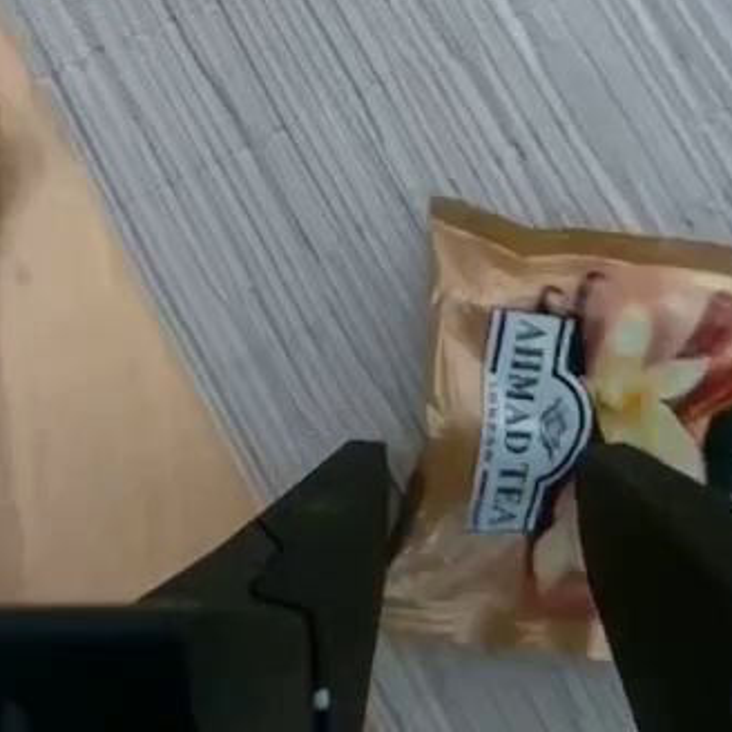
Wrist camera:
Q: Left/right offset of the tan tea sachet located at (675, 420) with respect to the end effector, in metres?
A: 0.026 m to the right to line up with the tan tea sachet located at (675, 420).
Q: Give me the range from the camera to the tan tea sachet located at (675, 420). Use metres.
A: Looks like 0.103 m.
